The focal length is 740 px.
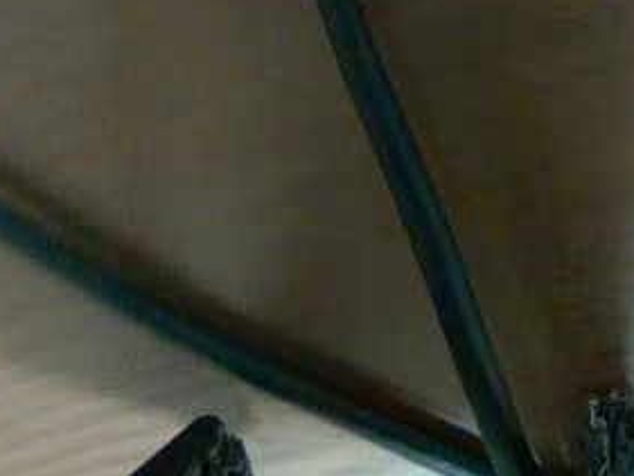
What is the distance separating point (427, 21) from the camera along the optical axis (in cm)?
7.8

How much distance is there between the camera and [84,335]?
10.7cm

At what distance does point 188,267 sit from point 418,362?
0.106 feet

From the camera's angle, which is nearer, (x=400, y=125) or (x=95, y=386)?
(x=400, y=125)

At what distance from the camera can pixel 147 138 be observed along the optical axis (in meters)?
0.093

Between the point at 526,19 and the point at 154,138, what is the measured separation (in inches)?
1.85

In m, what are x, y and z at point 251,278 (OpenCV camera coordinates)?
(-0.008, 0.005, 0.096)

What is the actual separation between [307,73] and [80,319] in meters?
0.049

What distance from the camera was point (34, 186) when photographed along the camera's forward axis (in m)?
0.100

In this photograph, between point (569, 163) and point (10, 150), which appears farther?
point (10, 150)

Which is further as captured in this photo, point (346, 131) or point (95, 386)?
point (95, 386)

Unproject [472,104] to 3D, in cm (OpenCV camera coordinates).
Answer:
(1.8, -1.5, 8.0)

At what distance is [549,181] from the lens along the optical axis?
3.18 inches

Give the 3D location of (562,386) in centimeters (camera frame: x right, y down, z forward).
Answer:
(3.1, 1.9, 9.0)

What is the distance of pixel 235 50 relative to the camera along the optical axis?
0.086 m

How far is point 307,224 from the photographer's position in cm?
9.1

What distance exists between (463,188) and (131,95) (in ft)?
0.137

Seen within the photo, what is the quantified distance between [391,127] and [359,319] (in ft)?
0.087

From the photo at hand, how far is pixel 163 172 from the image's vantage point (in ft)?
0.310

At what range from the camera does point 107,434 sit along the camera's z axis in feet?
0.370

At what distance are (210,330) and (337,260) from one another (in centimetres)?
2.1
